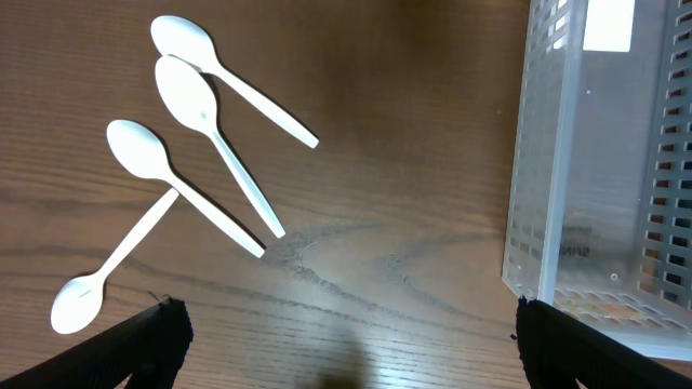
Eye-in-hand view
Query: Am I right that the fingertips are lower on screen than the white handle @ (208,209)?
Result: yes
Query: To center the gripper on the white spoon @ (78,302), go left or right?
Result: left
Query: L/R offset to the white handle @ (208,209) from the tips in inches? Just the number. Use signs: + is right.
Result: -4.6
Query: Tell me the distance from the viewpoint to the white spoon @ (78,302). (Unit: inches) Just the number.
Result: 11.8
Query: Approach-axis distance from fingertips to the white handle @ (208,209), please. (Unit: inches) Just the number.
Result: 7.3
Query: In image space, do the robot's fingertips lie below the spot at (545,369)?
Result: no
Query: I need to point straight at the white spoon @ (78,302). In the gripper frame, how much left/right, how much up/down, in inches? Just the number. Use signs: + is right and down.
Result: -9.1, 5.6
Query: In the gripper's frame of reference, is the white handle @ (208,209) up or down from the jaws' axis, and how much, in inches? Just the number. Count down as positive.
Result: 2.6
